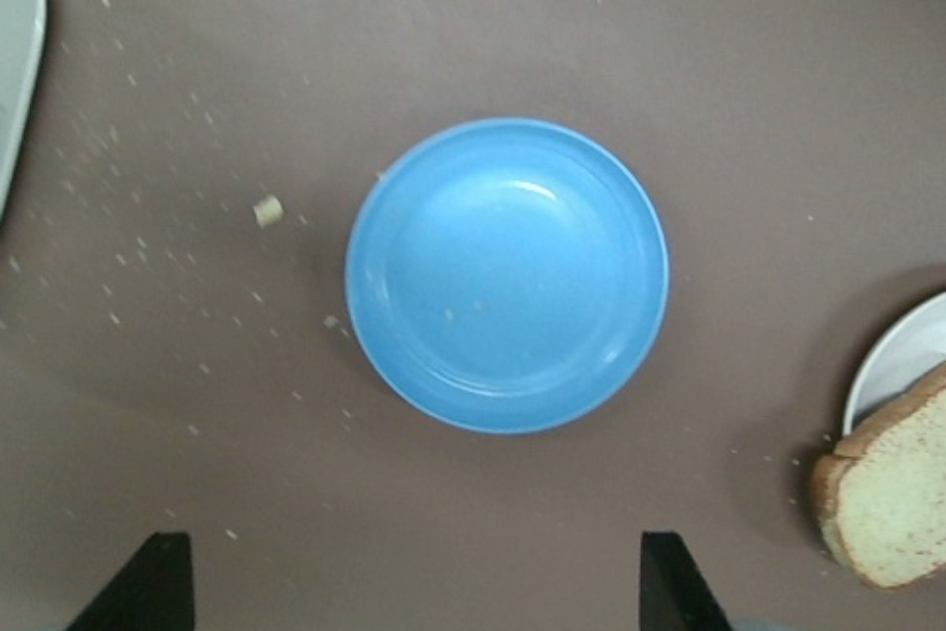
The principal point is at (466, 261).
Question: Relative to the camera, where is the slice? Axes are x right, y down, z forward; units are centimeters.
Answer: 29.2, 14.1, 48.1

